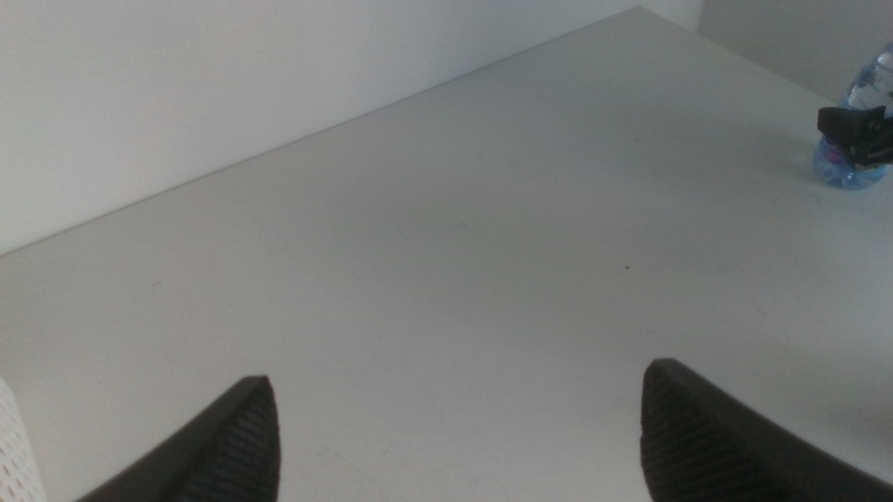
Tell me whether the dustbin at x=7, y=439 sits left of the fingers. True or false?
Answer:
True.
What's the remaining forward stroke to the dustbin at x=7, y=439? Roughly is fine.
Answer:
Looks like 0.26 m.
